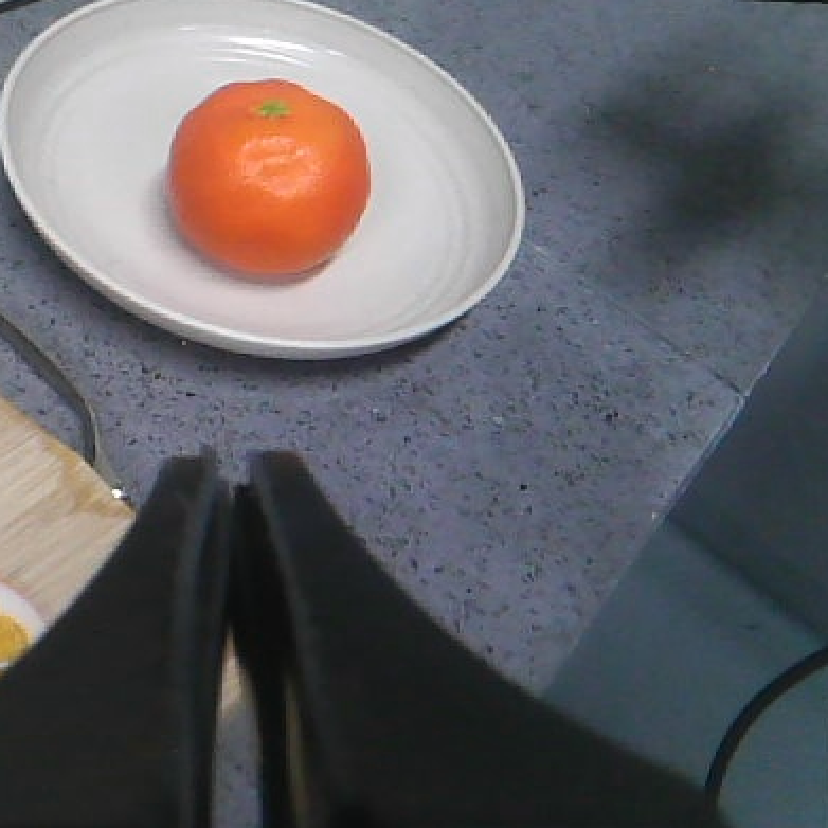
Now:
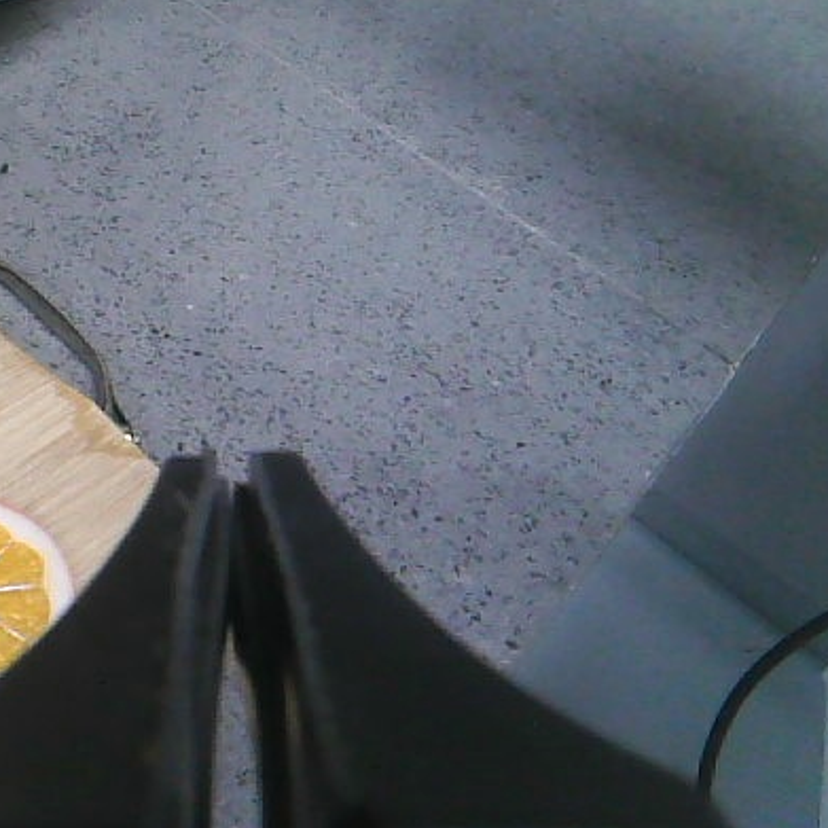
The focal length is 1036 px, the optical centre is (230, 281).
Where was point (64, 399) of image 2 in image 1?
[51, 454]
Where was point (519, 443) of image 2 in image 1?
[522, 486]
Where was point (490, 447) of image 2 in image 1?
[492, 491]
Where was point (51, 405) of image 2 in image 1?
[38, 461]
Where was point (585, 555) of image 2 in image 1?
[588, 607]
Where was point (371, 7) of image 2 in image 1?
[372, 6]
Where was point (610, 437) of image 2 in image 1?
[616, 476]
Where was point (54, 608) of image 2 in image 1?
hidden
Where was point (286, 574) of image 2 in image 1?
on the gripper
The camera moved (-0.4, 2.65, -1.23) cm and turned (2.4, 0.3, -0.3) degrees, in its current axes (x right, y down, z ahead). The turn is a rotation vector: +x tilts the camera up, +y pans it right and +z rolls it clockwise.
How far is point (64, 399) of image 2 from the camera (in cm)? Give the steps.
Same point in image 1: (51, 454)
Lens distortion: small
With the camera's turn undone = (51, 454) rotated by (-2.4, -0.3, 0.3) degrees = (43, 498)
Disparity in y = 498 - 399 = 99 px
Pixels from centre = 498 - 281 = 217 px
Depth = (focal length * move down - pixels from centre * move ahead) / disparity = (1036 * 2.65 - 217 * (-1.23)) / 99 = (2745.4 - (-266.91)) / 99 = 3012.31 / 99 = 30.4 cm
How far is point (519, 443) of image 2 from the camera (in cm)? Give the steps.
Same point in image 1: (522, 486)
Lens distortion: small
With the camera's turn undone = (522, 486) rotated by (-2.4, -0.3, 0.3) degrees = (518, 533)
Disparity in y = 533 - 443 = 90 px
Pixels from centre = 533 - 281 = 252 px
Depth = (focal length * move down - pixels from centre * move ahead) / disparity = (1036 * 2.65 - 252 * (-1.23)) / 90 = (2745.4 - (-309.96)) / 90 = 3055.36 / 90 = 33.9 cm
